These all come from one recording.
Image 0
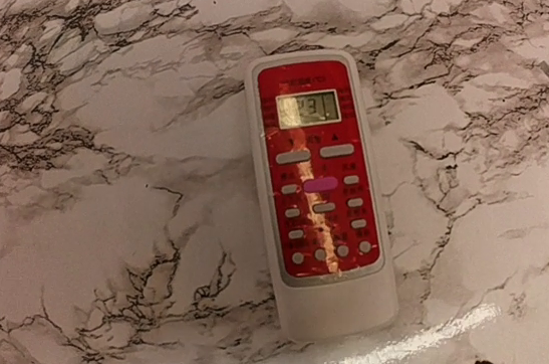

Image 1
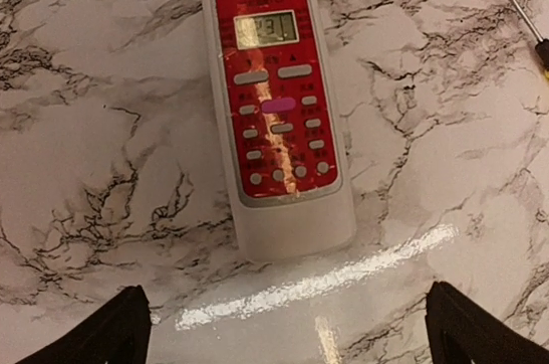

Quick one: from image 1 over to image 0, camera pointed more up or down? up
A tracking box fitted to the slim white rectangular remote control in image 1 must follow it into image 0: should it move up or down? down
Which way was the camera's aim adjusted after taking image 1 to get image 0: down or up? up
